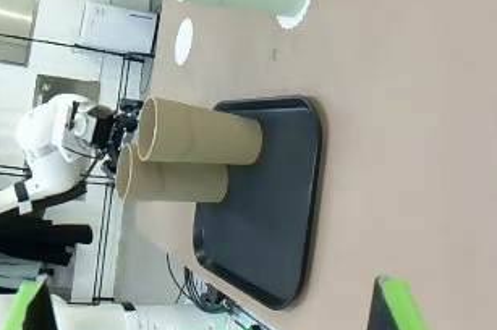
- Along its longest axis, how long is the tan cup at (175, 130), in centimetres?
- approx. 16.8 centimetres
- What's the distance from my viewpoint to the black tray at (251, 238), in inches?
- approx. 31.0 inches
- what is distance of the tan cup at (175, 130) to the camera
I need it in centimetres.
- approx. 74.0 centimetres
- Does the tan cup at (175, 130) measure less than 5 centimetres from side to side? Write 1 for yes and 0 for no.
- 0
